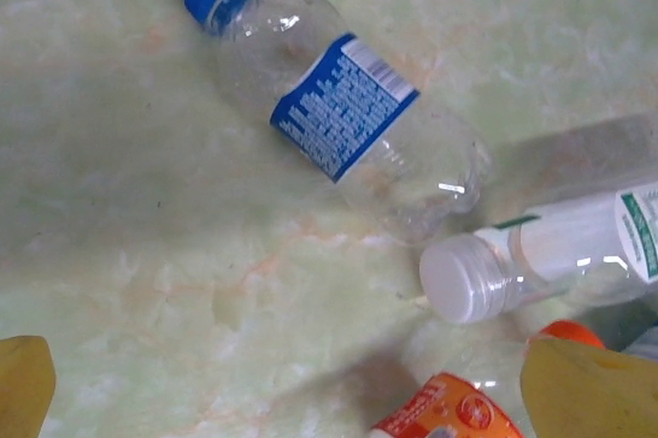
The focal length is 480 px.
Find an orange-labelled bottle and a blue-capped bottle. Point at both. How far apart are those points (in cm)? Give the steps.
Orange-labelled bottle: at (456, 432), depth ≈ 18.3 cm
Blue-capped bottle: at (341, 113), depth ≈ 19.0 cm
Gap across the image ≈ 13.3 cm
Depth gap = 19.0 − 18.3 = 0.7 cm
Total distance = √(gap across the image² + depth gap²) = √(13.3² + 0.7²) = 13.3 cm
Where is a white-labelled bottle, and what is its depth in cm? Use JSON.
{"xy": [552, 252], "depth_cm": 22.3}
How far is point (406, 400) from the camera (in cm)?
23.2
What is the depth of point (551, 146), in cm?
29.4
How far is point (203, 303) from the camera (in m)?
0.21
